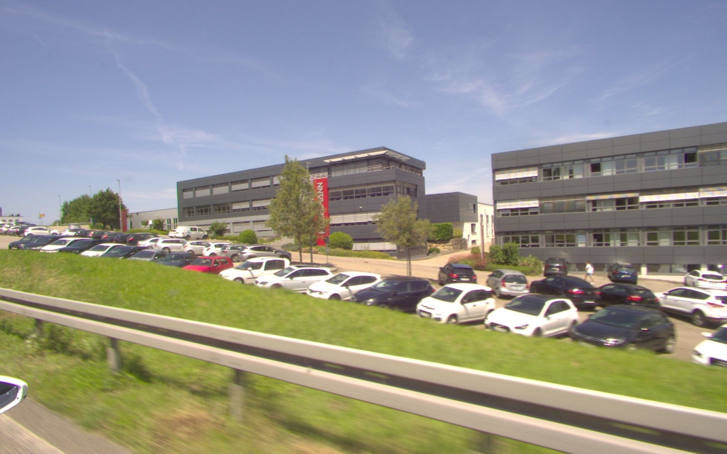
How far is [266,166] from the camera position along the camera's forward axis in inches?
2477

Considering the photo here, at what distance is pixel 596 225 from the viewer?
36264 mm

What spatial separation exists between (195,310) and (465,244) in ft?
216

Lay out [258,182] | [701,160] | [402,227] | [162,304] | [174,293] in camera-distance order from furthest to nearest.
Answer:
[258,182], [701,160], [402,227], [174,293], [162,304]

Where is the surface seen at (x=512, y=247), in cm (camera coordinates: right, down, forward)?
(1412, 191, 3620)

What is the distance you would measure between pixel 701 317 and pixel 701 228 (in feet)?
66.0

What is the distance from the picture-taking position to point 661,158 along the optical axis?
37836 mm

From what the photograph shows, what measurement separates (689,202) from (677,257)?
11027 millimetres

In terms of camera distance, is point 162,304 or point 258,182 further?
point 258,182

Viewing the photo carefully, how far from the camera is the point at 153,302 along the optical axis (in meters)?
8.98

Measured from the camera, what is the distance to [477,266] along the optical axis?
35365 mm

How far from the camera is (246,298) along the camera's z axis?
11.0 meters

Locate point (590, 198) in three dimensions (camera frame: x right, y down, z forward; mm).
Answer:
(21810, -2640, 36695)

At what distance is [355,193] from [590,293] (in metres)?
34.6

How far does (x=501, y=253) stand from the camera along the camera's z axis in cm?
3792

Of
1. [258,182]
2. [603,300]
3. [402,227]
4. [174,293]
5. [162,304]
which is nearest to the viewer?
[162,304]

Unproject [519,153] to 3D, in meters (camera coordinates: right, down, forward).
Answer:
(16.25, -7.33, 39.73)

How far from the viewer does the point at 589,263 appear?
120ft

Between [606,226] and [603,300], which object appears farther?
[606,226]

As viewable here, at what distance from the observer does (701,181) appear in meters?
32.3

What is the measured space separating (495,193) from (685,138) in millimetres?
16240

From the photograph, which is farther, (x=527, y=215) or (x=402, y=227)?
(x=527, y=215)

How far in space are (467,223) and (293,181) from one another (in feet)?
174
